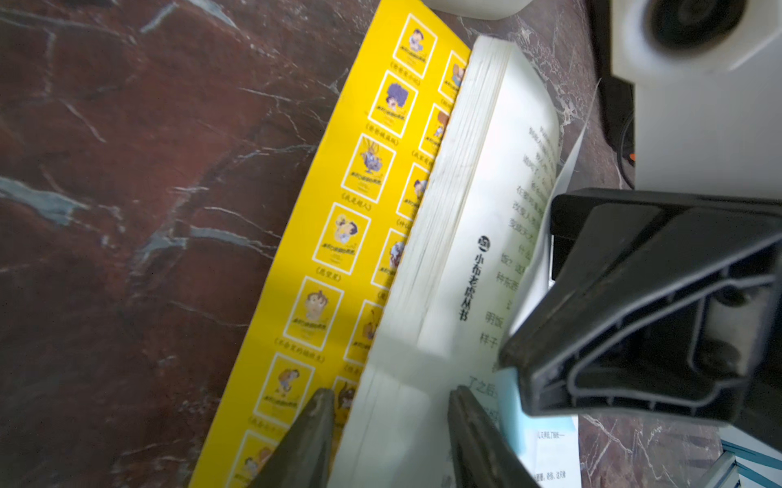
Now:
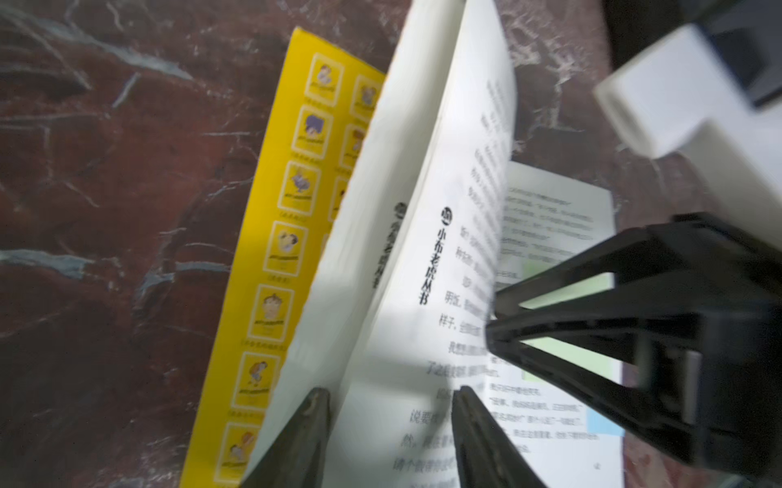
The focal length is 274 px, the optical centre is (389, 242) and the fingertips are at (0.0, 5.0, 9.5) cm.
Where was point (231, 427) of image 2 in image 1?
[250, 437]
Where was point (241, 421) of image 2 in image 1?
[261, 433]
